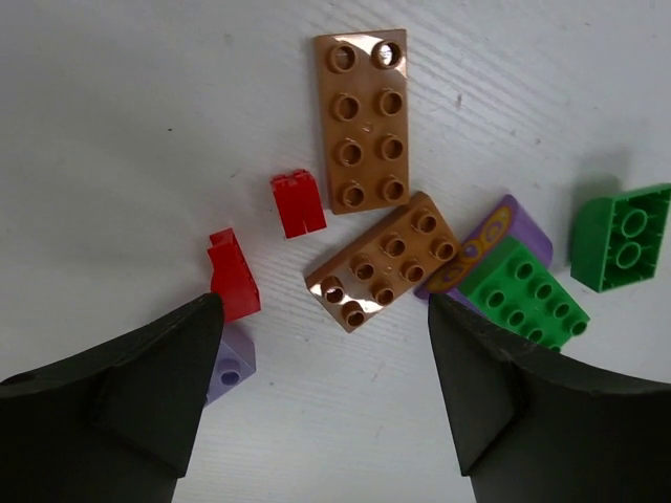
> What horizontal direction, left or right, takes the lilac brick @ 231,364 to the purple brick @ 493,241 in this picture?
right
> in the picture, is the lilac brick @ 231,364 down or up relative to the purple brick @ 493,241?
down
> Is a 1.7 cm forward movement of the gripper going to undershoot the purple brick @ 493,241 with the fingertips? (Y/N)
Y
